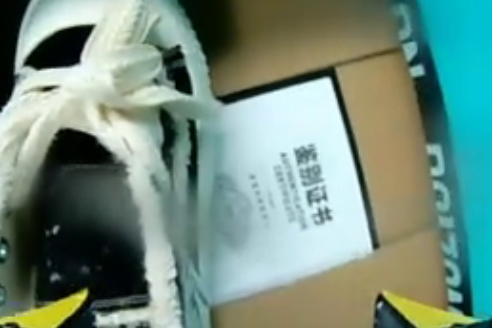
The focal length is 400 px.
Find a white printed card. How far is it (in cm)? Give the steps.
Location: (285, 193)
Edge pixels: (251, 95), (298, 280)
Span in pixels = sqrt((298 - 251)^2 + (280 - 95)^2) = 191 px
True span ≈ 11.1 cm
Distance = focal length * true span / span in pixels = 400 * 11.1 / 191 = 23.2 cm
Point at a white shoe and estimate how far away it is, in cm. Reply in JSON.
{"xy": [94, 224], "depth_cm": 15.5}
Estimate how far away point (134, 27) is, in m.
0.151
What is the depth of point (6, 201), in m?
0.133
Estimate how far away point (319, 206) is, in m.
0.229
